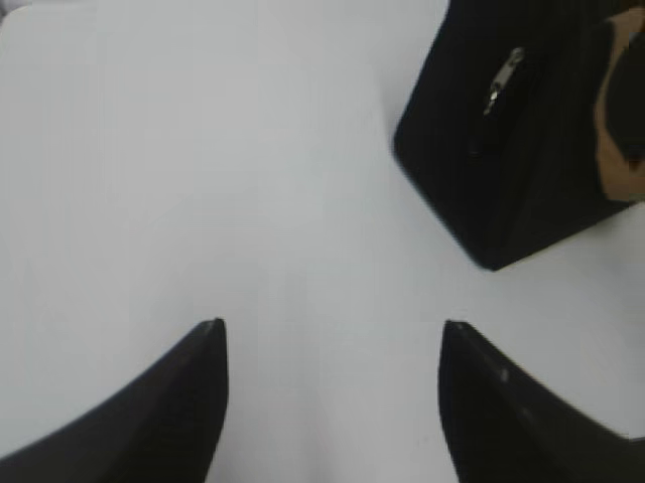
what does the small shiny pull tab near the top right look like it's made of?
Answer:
metal
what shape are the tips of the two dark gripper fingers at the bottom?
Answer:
tapered, with rounded ends
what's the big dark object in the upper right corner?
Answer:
looks like a black bag
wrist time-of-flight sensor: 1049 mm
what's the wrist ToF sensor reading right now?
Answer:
The wrist ToF sensor reads 1049 mm.
How far does the zipper at column 504, row 82 lie from the point of view of this shot?
Answer:
0.297 m.
Please report the distance between the lens and pixel column 318, row 163.
Answer:
0.451 m.
